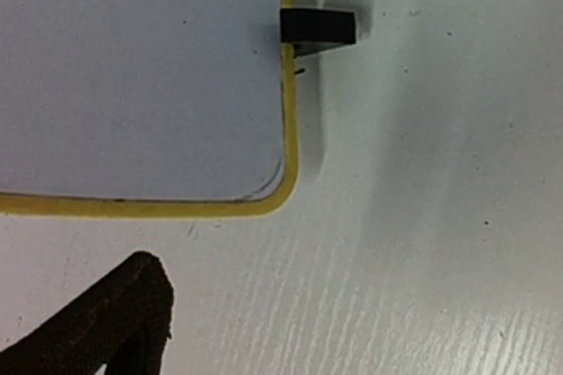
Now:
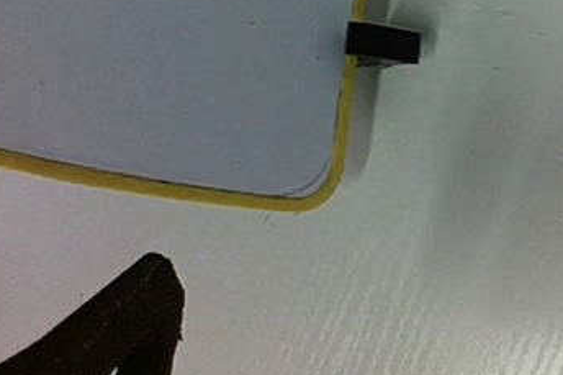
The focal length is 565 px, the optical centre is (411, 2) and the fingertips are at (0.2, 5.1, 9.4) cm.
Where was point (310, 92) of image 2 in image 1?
[252, 88]
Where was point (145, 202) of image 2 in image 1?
[96, 224]
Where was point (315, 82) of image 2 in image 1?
[255, 78]
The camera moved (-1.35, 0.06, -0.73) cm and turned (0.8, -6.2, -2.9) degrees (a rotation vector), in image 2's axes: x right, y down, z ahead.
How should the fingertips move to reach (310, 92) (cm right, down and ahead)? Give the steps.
In image 1: (252, 88)
Lens distortion: too large to triangulate
Depth by eye ≈ 22.0 cm
Right of the camera = (x - centre x) · depth / focal length = (310 - 411) · 22.0 / 565 = -3.9 cm
Down from the camera = (y - centre y) · depth / focal length = (92 - 2) · 22.0 / 565 = 3.5 cm
From the fingertips = (right, down, depth) - fingertips = (-3.9, 3.5, 22.0) - (0.2, 5.1, 9.4) = (-4.1, -1.6, 12.6) cm
Is that point where the fingertips would close? no
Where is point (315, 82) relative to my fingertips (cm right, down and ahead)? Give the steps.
In image 1: (255, 78)
Lens distortion: too large to triangulate
Depth by eye ≈ 22.3 cm
Right of the camera = (x - centre x) · depth / focal length = (315 - 411) · 22.3 / 565 = -3.8 cm
Down from the camera = (y - centre y) · depth / focal length = (82 - 2) · 22.3 / 565 = 3.2 cm
From the fingertips = (right, down, depth) - fingertips = (-3.8, 3.2, 22.3) - (0.2, 5.1, 9.4) = (-4.0, -1.9, 12.9) cm
Is that point where the fingertips would close? no
